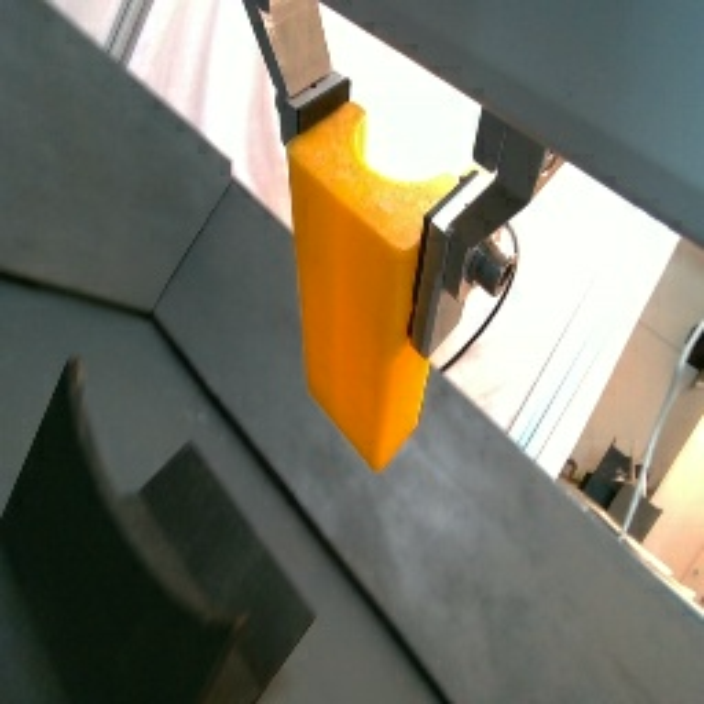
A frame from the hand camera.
how much further back is the spot at 466,548 compared to the spot at 31,669
Report lengths in millimeters. Tell me briefly.
Looks like 212 millimeters.
The spot at 78,457 or the spot at 174,364, farther from camera? Tell me briefly.
It would be the spot at 174,364.
Which sits in front relative to the camera, the spot at 265,672 or the spot at 620,501? Tell me briefly.
It's the spot at 265,672.
